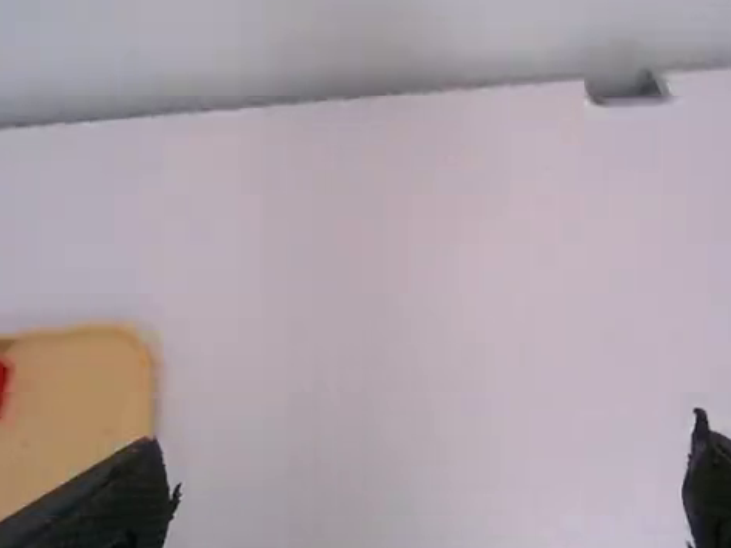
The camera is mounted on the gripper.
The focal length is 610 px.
Is point [541, 108] further away from the camera than point [560, 386]? True or false? True
How far does the camera sit from point [201, 232]? About 417 mm from the camera.
depth from camera for point [557, 152] 435 mm from the camera.
Length of the straight line joining point [557, 152] and point [541, 108]? About 45 mm apart.
How far back from the lens is point [19, 318]? That's 393 mm.
